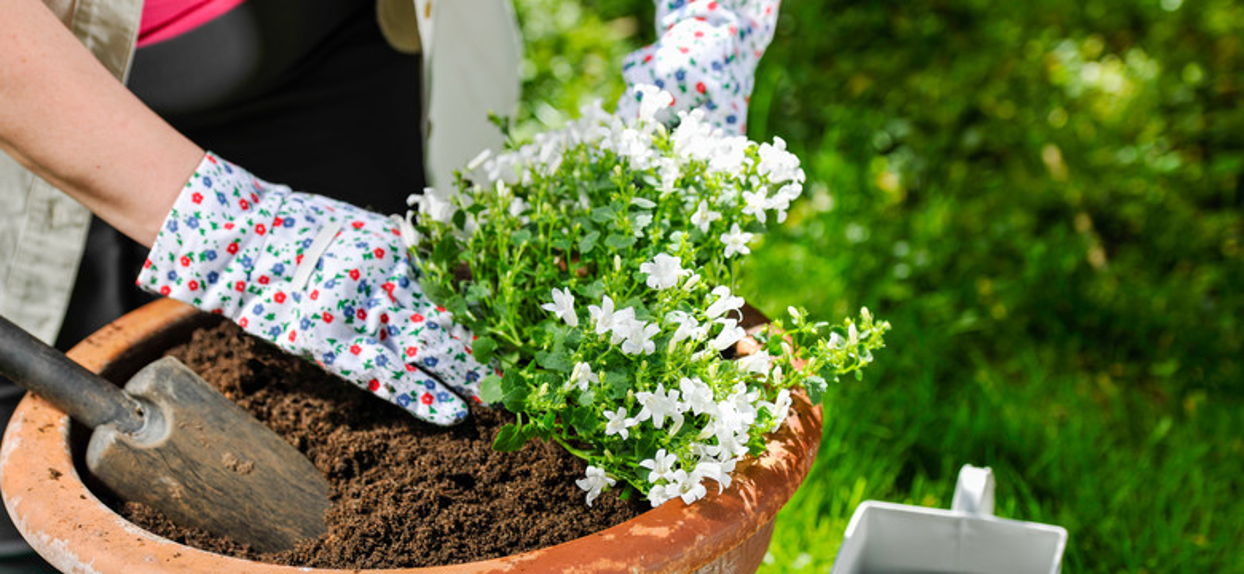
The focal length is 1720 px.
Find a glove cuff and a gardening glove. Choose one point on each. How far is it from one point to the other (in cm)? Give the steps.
Glove cuff: at (214, 238), depth: about 98.7 cm
Gardening glove: at (313, 287), depth: about 99.8 cm
Offset in the image plane: about 6.2 cm
Depth offset = 99.8 - 98.7 = 1.1 cm
Distance = sqrt(offset in the image plane^2 + depth offset^2) = sqrt(6.2^2 + 1.1^2) = 6.3 cm
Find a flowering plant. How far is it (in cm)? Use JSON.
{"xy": [629, 294], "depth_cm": 96.9}
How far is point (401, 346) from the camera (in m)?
1.01
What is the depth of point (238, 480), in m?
0.97
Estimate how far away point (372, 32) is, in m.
1.31
